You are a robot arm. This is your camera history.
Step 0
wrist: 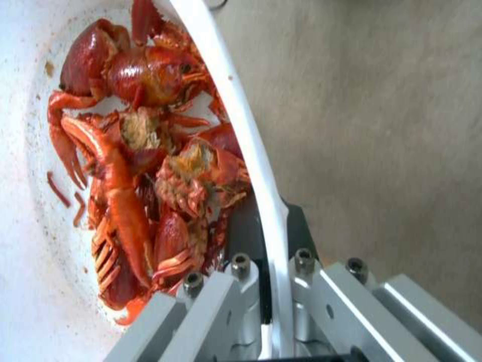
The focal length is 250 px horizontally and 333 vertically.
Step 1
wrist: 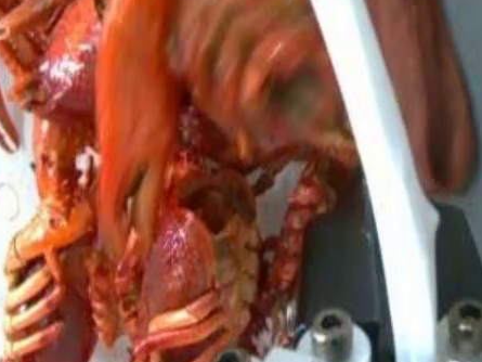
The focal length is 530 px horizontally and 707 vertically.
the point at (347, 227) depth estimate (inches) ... 5
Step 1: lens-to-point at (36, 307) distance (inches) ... 7
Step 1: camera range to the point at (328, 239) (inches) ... 5
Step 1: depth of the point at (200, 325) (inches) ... 6
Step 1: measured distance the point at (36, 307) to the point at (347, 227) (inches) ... 4
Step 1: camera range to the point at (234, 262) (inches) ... 6
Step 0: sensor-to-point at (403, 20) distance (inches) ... 29
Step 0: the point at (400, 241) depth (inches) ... 33
